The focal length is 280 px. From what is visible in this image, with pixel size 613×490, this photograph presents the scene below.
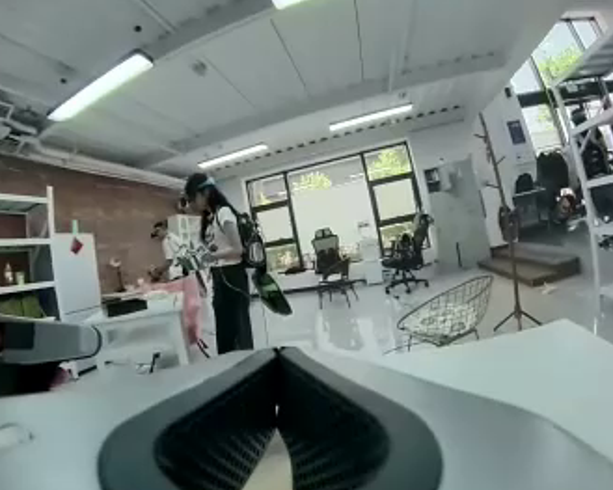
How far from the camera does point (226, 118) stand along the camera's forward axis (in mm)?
3539

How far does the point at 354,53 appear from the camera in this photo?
2.64 m

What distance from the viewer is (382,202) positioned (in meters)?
4.61

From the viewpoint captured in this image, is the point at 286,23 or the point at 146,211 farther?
the point at 146,211

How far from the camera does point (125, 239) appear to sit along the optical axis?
380.0 cm

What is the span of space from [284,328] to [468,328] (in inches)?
99.41

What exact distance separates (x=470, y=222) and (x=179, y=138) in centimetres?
481.5

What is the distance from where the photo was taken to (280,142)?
4.65m

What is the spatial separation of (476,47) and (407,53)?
3.175ft

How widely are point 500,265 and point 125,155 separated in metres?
5.81

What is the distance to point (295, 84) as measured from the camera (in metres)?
3.07

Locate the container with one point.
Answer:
(258, 487)

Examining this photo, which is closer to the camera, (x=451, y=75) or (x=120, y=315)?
(x=120, y=315)

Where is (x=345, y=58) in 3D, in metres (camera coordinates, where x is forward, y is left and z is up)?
(2.721, -0.471, 2.040)

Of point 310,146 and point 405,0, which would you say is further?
point 310,146

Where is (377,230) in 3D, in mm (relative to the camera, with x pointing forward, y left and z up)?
(4623, -1171, 236)

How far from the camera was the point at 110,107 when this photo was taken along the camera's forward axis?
2.48 metres

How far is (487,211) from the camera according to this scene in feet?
14.34
